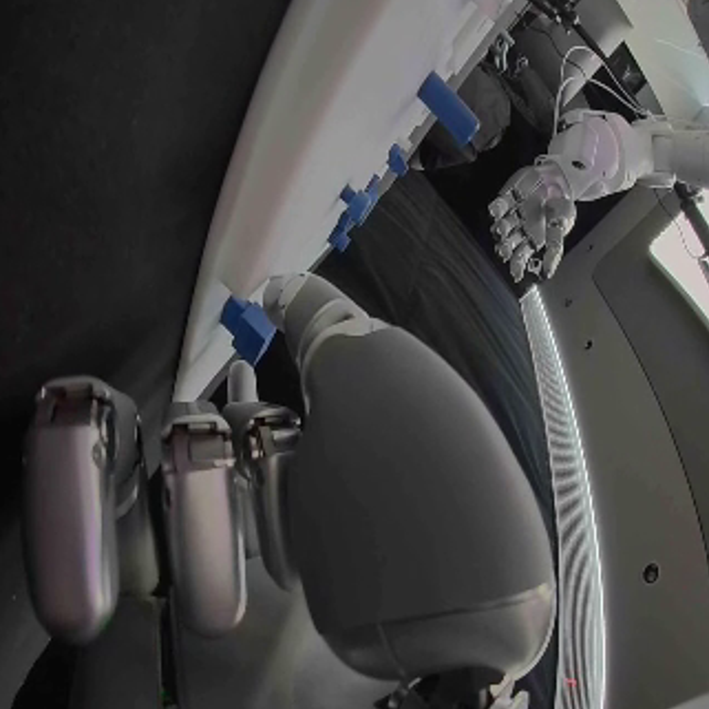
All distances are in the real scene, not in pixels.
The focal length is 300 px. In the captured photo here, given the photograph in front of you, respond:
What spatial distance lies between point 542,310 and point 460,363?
196.2 centimetres

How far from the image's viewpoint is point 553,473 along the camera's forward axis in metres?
1.62

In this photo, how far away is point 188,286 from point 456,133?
0.498 ft

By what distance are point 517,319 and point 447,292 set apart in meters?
1.43

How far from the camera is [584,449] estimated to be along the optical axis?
1541mm

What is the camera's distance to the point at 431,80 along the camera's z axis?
137mm

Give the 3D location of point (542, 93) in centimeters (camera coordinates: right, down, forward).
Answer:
(151.5, -163.8, 178.3)

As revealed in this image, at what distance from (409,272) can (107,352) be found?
1.43m

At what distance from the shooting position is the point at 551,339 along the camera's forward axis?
7.738ft

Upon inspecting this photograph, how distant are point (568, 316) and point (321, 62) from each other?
117.59 inches

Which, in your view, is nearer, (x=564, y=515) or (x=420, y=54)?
(x=420, y=54)

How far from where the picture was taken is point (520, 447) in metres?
1.46

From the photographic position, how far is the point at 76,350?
0.183ft

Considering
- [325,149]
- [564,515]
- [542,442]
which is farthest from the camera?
[542,442]

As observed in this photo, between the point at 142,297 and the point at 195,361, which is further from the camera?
the point at 195,361

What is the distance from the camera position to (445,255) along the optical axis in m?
1.93

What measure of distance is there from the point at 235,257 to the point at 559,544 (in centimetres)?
185.1

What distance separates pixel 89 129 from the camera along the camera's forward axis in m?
0.03

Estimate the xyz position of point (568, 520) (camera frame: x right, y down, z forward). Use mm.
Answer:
(1222, 715, 1341)

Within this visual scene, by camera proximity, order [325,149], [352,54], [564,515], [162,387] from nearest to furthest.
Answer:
[352,54], [325,149], [162,387], [564,515]

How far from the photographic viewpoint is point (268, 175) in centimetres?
7.8

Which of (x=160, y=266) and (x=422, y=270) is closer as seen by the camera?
(x=160, y=266)

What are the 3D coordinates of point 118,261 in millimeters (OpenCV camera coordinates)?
(-57, -19, 57)
